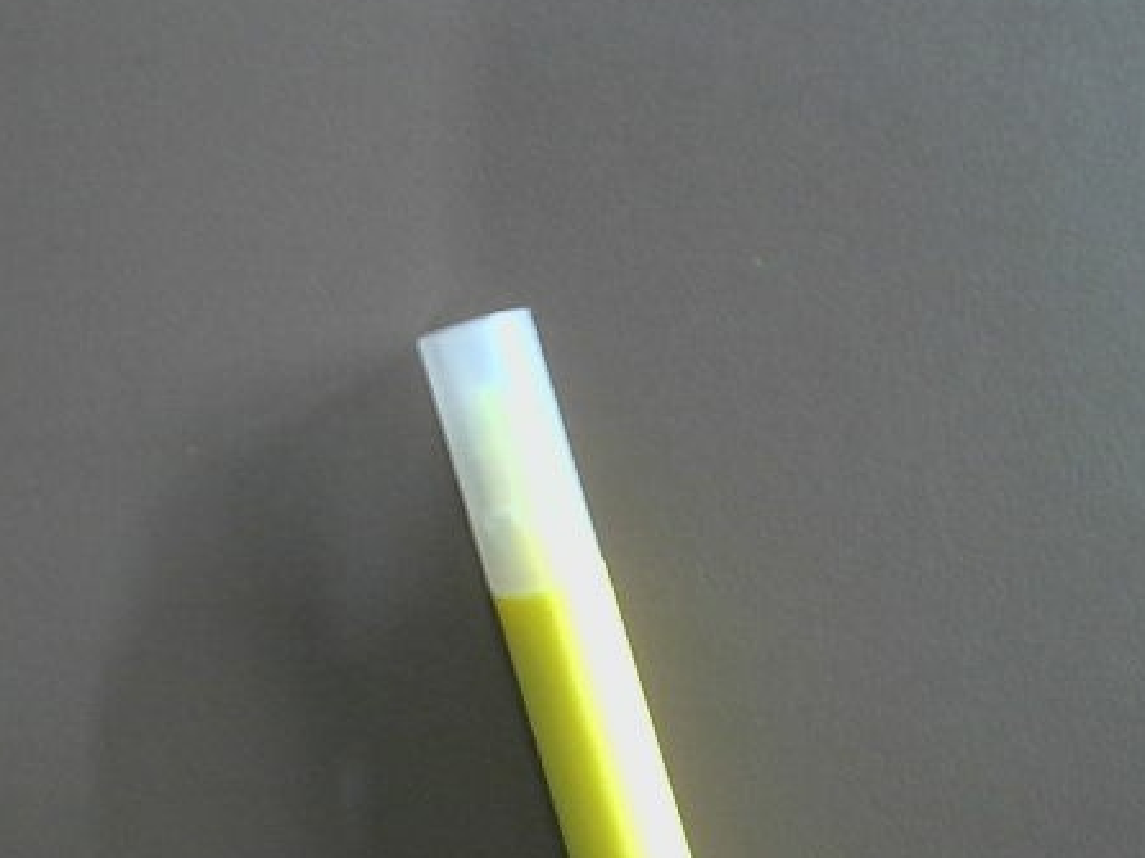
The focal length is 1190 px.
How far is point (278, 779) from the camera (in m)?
0.164
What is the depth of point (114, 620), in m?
0.163
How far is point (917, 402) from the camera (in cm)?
16.4
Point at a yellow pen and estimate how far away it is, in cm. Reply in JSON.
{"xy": [486, 363], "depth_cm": 15.2}
